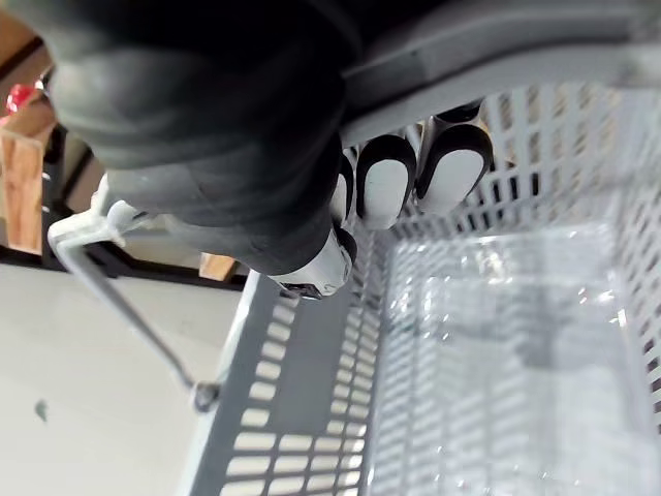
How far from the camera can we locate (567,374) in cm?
24.6

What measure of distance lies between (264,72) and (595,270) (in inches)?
12.54

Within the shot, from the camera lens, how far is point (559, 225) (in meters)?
0.28

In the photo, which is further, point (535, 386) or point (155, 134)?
point (535, 386)

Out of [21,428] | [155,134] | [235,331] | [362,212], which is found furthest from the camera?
[21,428]

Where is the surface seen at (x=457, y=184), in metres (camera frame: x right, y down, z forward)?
(0.047, -0.026, 0.108)

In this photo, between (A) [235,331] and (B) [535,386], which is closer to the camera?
(A) [235,331]

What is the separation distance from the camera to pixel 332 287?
0.371ft

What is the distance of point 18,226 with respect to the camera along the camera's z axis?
2.375ft

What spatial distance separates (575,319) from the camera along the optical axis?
0.26 m

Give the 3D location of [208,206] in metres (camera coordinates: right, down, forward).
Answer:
(-0.023, -0.011, 0.063)

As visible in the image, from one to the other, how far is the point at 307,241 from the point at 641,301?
269 mm

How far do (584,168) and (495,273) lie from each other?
0.358ft

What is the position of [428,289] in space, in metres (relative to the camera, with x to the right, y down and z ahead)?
(0.109, 0.032, 0.322)

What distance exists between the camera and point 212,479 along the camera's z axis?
0.16m

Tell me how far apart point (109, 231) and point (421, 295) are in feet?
0.90

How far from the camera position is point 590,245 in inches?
10.39

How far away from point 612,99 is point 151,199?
25.9 centimetres

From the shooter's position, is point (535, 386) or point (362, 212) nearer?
point (362, 212)

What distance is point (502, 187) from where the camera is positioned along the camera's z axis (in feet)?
0.85

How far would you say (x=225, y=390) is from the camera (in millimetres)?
167

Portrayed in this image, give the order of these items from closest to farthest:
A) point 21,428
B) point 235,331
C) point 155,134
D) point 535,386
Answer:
point 155,134 < point 235,331 < point 535,386 < point 21,428

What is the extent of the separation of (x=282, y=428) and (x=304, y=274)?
0.498ft
